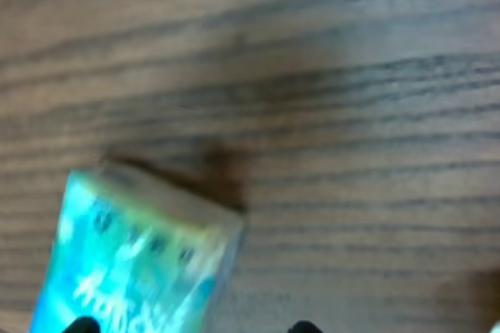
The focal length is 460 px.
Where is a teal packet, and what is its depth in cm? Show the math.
Position in the image: (147, 245)
Opposite edges: (50, 266), (203, 328)
Apparent span = √((203 - 50)² + (328 - 266)²) = 165 px
True span ≈ 4.9 cm
Depth = focal length · true span / apparent span = 460 · 4.9 / 165 = 13.7 cm
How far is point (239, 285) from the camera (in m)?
0.156
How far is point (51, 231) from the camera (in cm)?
16.7
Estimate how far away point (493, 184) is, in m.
0.134
